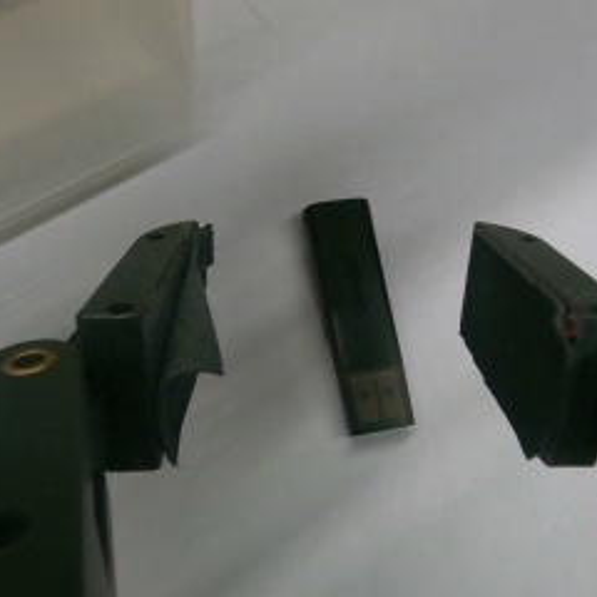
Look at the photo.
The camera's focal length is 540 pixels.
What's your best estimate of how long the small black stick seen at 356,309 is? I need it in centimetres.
6.0 centimetres

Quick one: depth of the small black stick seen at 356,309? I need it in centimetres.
13.8 centimetres

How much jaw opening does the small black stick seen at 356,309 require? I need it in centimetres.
1.7 centimetres

